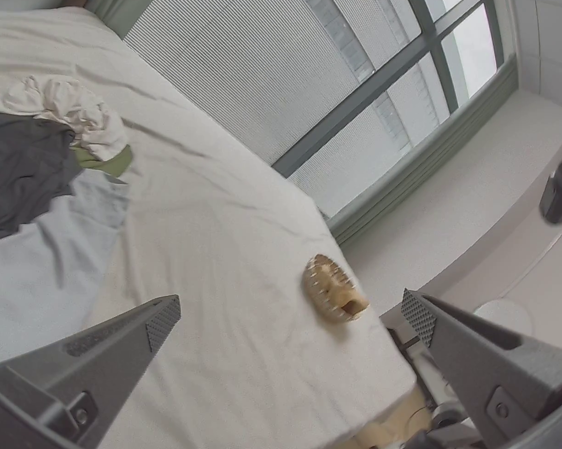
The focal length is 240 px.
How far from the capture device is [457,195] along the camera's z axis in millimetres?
1831

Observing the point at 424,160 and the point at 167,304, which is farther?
the point at 424,160

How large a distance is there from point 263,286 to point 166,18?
52.80 inches

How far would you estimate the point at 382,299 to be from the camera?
2.013 meters

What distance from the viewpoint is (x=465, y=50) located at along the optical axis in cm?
135.4

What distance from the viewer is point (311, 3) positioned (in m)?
1.004

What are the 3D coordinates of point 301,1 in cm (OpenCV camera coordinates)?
(11.4, -125.5, 98.3)

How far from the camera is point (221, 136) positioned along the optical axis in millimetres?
1108

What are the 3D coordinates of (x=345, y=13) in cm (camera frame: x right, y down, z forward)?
(40.3, -128.7, 108.2)

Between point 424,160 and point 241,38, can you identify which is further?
point 424,160

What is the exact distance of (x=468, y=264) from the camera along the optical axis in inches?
76.61

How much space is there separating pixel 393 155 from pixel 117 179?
2058mm

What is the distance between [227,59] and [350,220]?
161.8cm

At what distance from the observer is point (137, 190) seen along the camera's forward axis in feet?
1.589

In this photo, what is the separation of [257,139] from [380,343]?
4.570 ft

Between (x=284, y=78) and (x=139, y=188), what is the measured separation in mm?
1214

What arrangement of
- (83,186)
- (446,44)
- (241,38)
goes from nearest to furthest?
(83,186)
(241,38)
(446,44)

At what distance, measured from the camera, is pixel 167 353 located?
33.6 centimetres

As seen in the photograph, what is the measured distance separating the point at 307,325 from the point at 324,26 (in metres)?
1.560

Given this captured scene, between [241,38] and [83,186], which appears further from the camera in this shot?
[241,38]

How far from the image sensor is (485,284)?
199.0 cm

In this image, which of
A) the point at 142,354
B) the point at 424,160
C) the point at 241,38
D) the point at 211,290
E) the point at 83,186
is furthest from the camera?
the point at 424,160

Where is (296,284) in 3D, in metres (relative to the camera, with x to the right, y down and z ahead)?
(0.052, 0.201, 0.799)
